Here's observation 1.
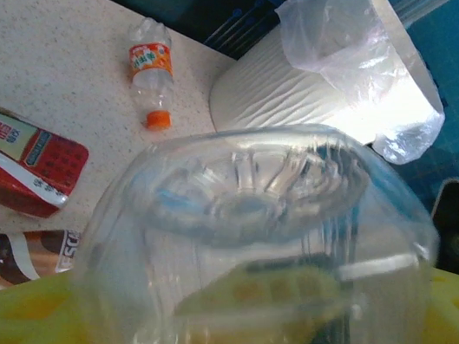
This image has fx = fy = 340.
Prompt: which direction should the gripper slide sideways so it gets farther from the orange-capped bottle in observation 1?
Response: right

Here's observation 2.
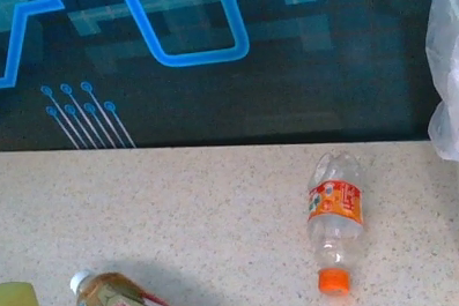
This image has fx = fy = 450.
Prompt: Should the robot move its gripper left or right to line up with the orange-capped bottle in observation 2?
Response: right

